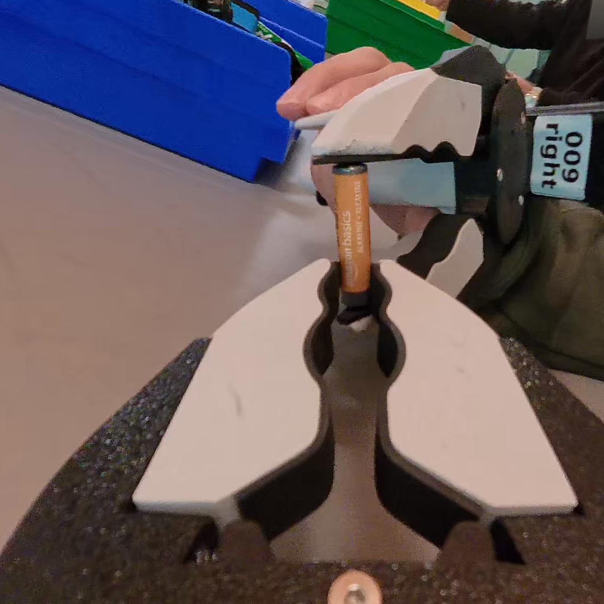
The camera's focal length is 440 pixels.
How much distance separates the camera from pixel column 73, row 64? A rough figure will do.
It's roughly 32cm from the lens.
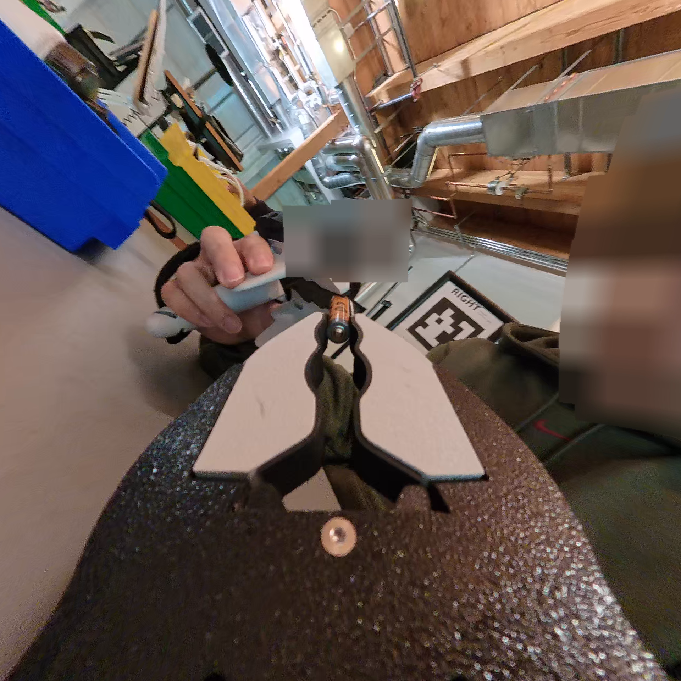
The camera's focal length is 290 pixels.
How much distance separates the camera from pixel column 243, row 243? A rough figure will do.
It's roughly 19cm from the lens.
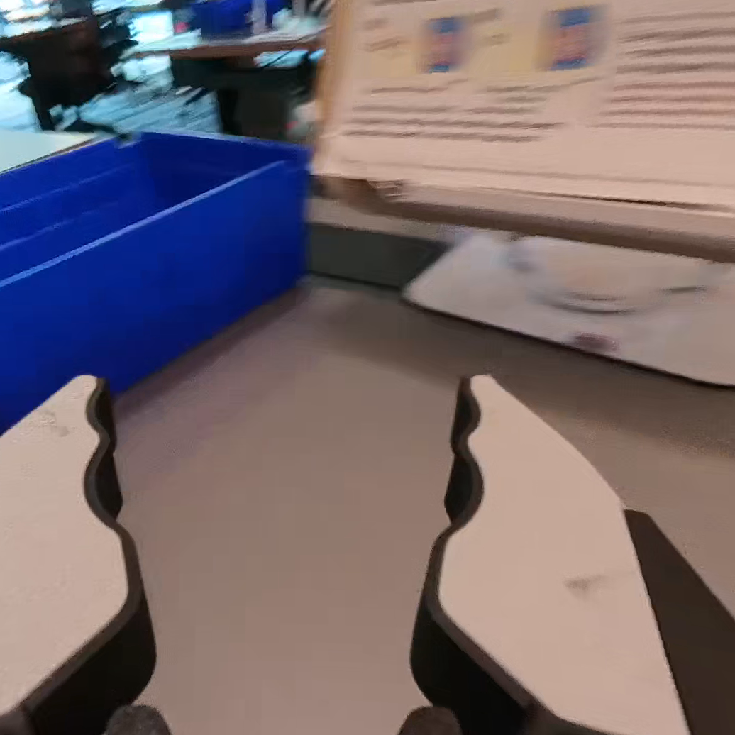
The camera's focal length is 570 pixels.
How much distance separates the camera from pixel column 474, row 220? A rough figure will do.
It's roughly 34cm from the lens.
